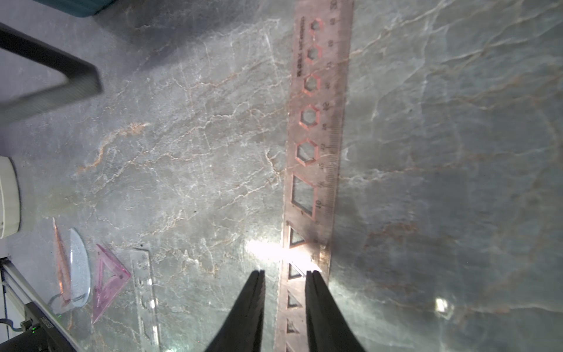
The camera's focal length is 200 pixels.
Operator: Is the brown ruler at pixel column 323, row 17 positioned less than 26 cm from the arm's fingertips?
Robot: yes
